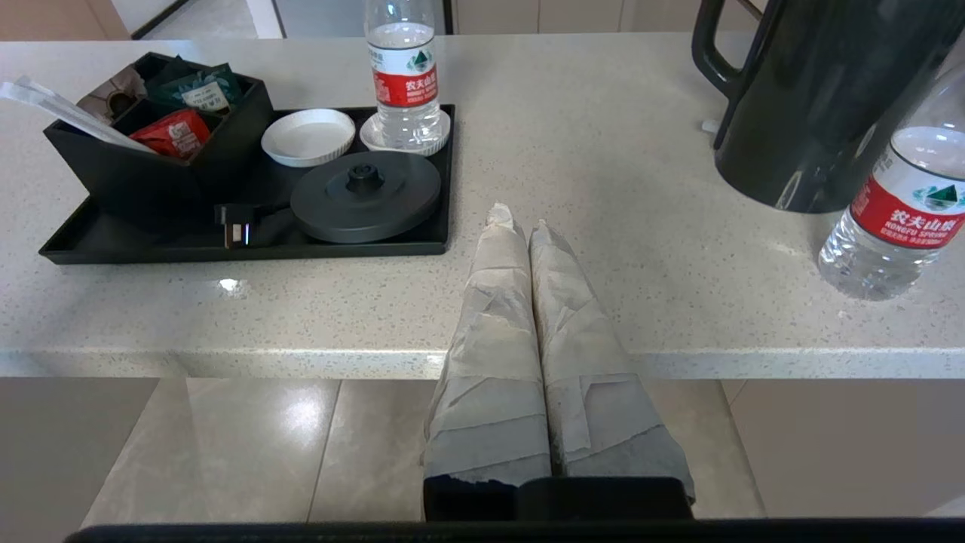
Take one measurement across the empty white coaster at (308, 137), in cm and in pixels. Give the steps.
Physical size ≈ 9.6 cm
Opposite edges: (260, 142), (355, 134)
Apparent size = √((355 - 260)² + (142 - 134)²) = 95 px
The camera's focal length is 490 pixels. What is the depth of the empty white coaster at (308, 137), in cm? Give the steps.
Depth = focal length · physical size / apparent size = 490 · 9.6 / 95 = 49.5 cm
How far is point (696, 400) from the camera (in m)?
1.23
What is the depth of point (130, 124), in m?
0.45
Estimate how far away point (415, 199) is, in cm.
41.3
